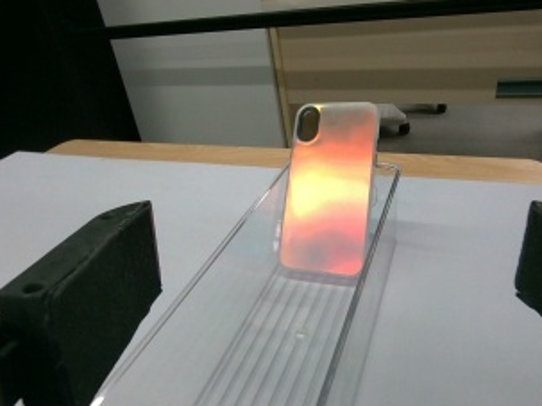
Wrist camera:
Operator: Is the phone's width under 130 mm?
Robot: Yes.
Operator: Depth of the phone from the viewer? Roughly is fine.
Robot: 324 mm.
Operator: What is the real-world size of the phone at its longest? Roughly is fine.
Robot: 143 mm.
